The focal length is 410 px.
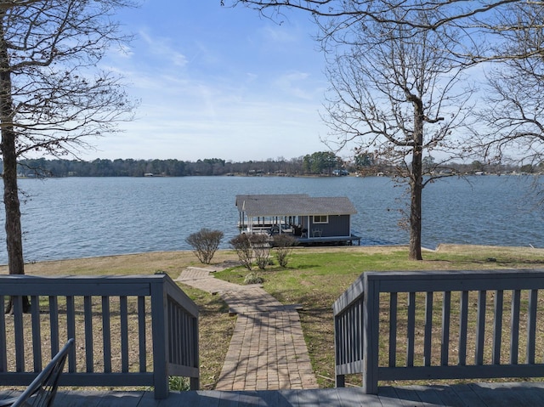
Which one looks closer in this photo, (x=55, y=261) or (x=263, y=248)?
(x=263, y=248)

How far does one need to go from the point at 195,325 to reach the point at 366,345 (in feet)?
6.44

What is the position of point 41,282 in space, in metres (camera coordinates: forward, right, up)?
(2.68, -1.51, -0.52)

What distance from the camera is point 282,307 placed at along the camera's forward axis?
7.93m

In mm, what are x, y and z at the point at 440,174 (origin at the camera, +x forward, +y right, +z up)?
(14344, 5891, 1009)

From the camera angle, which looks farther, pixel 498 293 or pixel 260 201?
pixel 260 201

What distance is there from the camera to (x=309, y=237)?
3034cm

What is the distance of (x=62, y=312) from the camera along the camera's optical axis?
8.98 meters

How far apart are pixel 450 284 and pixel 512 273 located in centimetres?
45

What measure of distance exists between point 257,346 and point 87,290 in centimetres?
355

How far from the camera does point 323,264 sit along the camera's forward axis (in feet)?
47.9

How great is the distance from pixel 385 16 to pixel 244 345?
4726mm

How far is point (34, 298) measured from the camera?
2715 millimetres

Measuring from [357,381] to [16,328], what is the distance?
332cm

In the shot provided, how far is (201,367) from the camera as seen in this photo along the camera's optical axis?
17.0ft

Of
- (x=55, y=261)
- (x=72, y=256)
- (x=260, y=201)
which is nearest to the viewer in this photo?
(x=55, y=261)

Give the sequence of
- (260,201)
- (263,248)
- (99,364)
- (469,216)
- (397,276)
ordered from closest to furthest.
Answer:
(397,276) < (99,364) < (263,248) < (260,201) < (469,216)

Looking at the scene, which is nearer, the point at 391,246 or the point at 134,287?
the point at 134,287

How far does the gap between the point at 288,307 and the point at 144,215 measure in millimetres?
41940

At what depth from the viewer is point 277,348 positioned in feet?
18.4

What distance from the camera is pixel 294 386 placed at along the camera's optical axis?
431 cm

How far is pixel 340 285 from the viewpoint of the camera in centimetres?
961

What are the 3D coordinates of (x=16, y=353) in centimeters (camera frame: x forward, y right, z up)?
(277, -172, -101)
